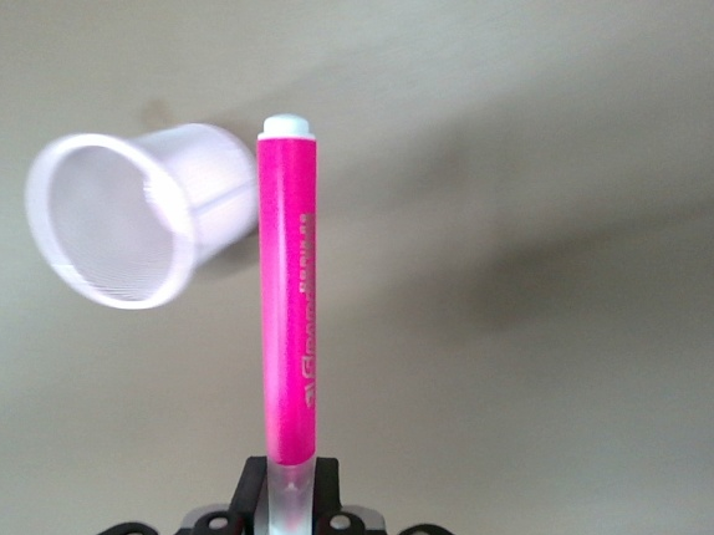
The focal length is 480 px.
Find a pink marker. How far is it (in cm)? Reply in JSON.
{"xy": [287, 146], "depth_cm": 11.8}
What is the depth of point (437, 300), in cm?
30.8
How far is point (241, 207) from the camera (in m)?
0.295
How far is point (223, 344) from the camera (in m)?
0.369
